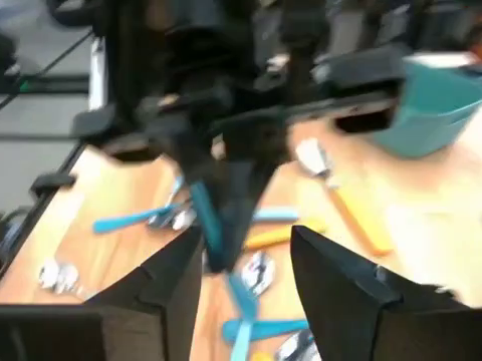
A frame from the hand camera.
- In the tool frame, what is the left/right and up/down move toward the teal handle seen at (267, 329) (inches)? No need to be exact.
- Slide 1 inch to the right and 6 inches down.
- How far ahead of the fingertips, in the direction they point, is the teal handle seen at (267, 329) (inches)? No need to be exact.
- 5 inches along the approach axis.
